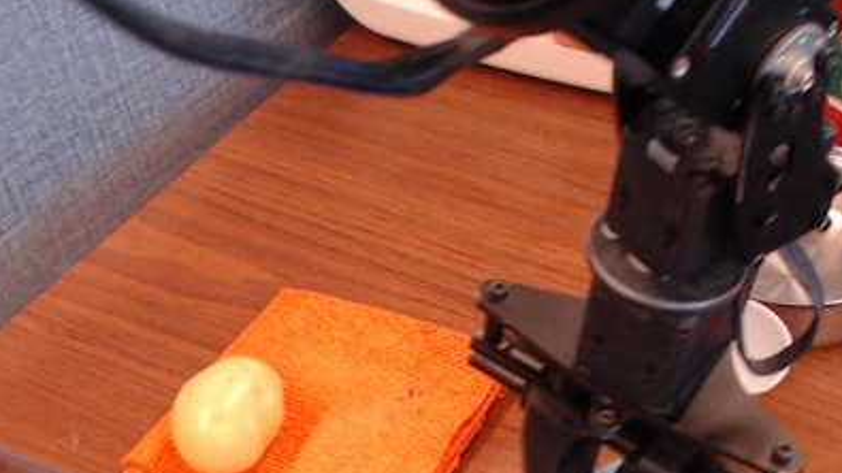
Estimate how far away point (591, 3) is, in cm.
19.8
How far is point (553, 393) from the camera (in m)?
0.360
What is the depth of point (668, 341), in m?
0.322
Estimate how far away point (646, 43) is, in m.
0.239
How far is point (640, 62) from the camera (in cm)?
23.8
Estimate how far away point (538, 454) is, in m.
0.374
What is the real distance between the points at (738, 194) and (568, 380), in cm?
9.8
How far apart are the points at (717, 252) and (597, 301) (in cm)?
3.7
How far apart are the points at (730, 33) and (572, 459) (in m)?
0.173
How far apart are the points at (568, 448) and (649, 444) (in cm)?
2.9
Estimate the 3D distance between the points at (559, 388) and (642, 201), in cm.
7.7
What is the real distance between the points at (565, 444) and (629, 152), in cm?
10.4
